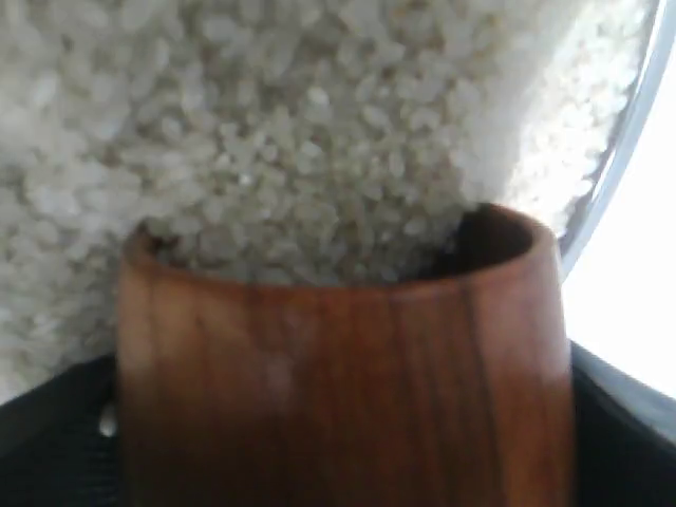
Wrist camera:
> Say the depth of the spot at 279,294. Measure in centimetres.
6.5 centimetres
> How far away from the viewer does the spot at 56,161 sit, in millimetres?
82 millimetres
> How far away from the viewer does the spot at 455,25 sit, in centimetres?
8.7 centimetres
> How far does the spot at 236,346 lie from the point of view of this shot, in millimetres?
66 millimetres
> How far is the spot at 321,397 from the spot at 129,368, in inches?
1.3 inches
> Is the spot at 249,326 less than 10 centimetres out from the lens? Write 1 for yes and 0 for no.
1
